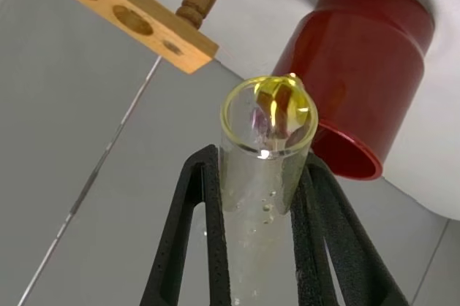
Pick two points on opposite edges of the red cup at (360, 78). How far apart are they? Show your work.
Real size ≈ 7.3 cm
Edge pixels: (286, 47), (411, 99)
Size in the image = sqrt((411 - 286)^2 + (99 - 47)^2) = 135 px
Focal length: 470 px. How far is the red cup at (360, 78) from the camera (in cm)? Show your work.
Distance from the camera = focal length * real size / size in the image = 470 * 7.3 / 135 = 25.4 cm
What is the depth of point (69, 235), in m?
0.429
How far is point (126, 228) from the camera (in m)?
0.448
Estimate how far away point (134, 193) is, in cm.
44.8
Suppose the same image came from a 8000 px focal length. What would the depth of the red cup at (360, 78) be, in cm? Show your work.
Distance from the camera = focal length * real size / size in the image = 8000 * 7.3 / 135 = 432.6 cm
